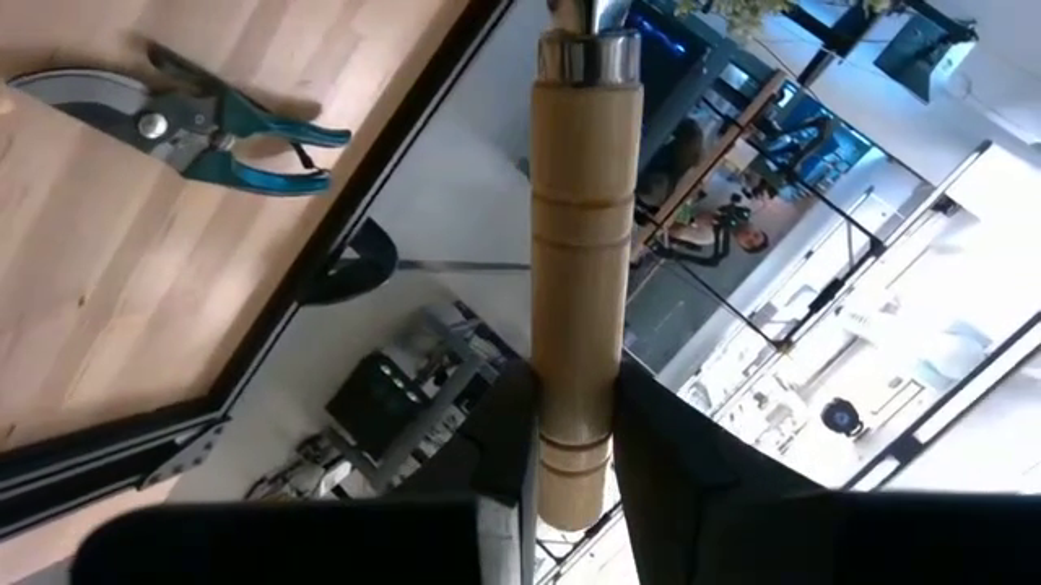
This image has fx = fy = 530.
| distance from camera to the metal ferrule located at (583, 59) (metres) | 0.07 |
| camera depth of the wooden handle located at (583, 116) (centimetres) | 7 |
